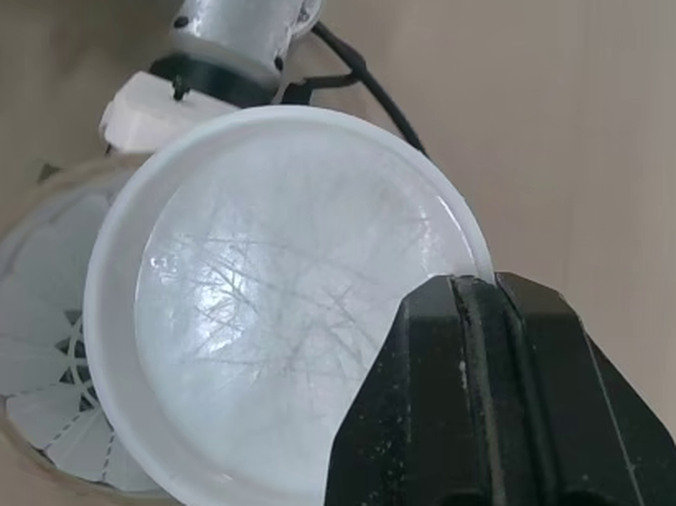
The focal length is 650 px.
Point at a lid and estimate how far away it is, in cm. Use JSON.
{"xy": [277, 323], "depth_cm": 10.8}
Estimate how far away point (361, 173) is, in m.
0.11
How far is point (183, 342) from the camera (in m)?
0.10
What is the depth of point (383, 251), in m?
0.11
